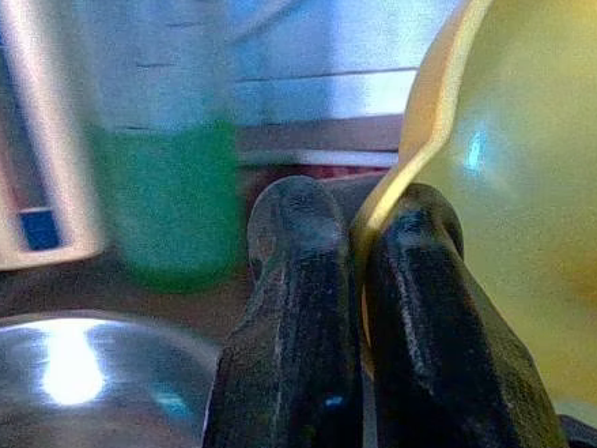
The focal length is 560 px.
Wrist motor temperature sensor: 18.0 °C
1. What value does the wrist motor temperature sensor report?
The wrist motor temperature sensor reports 18.0 °C.
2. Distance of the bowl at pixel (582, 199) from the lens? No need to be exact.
15 cm
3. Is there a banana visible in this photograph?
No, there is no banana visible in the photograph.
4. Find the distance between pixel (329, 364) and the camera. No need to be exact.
6 cm
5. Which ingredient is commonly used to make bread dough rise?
Yeast
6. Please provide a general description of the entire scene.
Two black gripper fingers are positioned on either side of the rim of a yellow container. To the left are a shiny metal vessel and a clear container partly filled with green liquid, with a pale object bearing a blue part beside it. The background is pale and somewhat blurred.
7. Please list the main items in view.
Black gripper fingers, a yellow container, a shiny metal vessel, a clear container of green liquid and a pale object with a blue part
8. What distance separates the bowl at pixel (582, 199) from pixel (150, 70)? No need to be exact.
16 cm
